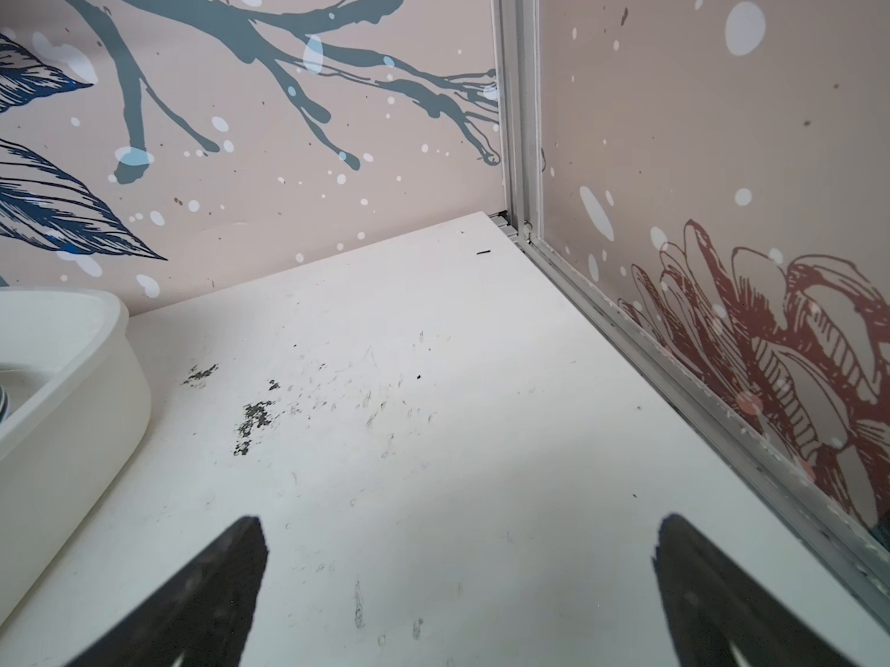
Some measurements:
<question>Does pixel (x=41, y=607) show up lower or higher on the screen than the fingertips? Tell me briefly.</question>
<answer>In the photo, pixel (x=41, y=607) appears lower than the fingertips.</answer>
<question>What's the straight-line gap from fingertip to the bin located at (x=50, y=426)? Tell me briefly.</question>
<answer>Distance from the fingertips to the bin: 263 millimeters.</answer>
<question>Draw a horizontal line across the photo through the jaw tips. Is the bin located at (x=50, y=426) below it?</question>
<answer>No.</answer>
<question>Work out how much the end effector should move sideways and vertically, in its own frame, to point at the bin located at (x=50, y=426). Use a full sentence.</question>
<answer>Go 228 millimeters left and 69 millimeters down.</answer>
